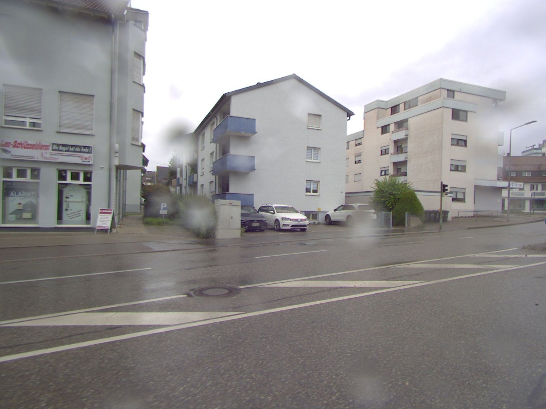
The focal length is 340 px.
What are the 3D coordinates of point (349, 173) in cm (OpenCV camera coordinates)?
(1274, -495, 5664)

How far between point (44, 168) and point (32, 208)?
1768 millimetres

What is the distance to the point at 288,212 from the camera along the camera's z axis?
1859 cm

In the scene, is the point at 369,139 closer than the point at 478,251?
No

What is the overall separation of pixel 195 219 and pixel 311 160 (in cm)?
1465

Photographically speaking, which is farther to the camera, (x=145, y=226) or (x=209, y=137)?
(x=209, y=137)

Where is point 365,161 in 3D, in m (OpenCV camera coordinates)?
(13.54, -6.08, 49.72)

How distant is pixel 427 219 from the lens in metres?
27.7

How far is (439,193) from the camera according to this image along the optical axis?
77.7 feet

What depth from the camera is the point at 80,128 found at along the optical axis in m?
14.6

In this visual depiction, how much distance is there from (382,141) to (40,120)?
135 ft

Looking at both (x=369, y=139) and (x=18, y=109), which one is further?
(x=369, y=139)

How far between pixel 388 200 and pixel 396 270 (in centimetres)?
1903

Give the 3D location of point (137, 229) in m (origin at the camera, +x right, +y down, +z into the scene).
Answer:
(-6.43, 1.16, 15.70)

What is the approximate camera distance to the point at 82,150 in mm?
14545

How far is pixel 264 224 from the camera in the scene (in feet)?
58.2

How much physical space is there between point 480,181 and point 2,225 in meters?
45.2

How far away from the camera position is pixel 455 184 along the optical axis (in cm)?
3908

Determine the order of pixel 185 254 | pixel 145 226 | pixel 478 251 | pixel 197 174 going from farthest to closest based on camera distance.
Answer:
pixel 197 174 → pixel 145 226 → pixel 478 251 → pixel 185 254

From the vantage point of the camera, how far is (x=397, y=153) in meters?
43.3

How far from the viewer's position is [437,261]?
29.7 feet

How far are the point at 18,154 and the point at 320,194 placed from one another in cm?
2049

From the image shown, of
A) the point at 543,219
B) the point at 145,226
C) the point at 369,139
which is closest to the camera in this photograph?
the point at 543,219
